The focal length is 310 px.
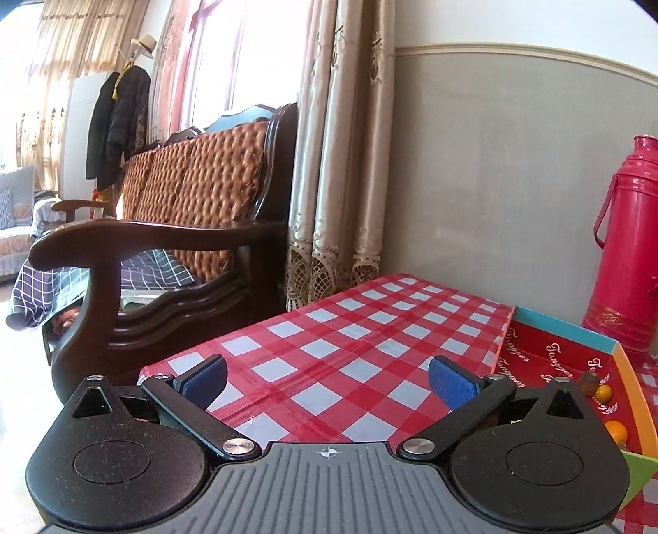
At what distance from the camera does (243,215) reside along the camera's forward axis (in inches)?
28.17

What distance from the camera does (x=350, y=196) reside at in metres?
0.613

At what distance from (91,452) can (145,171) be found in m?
1.629

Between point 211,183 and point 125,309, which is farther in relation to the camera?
point 211,183

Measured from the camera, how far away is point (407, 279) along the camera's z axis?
0.582 meters

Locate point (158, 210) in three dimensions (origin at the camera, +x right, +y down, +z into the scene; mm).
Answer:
(-669, -292, 1057)

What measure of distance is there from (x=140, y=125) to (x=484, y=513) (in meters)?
2.090

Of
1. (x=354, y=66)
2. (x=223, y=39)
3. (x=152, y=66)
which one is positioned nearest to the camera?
(x=354, y=66)

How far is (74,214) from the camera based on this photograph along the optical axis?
4.383ft

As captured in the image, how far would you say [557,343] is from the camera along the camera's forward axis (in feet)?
0.990

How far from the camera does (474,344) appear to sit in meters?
0.349

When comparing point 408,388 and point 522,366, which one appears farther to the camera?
point 522,366

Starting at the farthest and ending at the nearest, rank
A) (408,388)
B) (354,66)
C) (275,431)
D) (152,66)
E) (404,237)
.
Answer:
1. (152,66)
2. (404,237)
3. (354,66)
4. (408,388)
5. (275,431)

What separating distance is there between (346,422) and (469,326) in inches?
10.48

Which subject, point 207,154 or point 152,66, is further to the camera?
point 152,66

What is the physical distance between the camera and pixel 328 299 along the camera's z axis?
1.475ft

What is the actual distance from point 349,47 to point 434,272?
0.513m

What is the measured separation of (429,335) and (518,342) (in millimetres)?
121

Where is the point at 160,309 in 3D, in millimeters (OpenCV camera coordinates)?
(-352, 54, 574)

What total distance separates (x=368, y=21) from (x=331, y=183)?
1.321 ft

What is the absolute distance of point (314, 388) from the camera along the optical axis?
0.252m

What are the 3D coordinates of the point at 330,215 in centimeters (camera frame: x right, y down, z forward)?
(0.3, -13.6, 59.4)

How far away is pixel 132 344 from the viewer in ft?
1.606
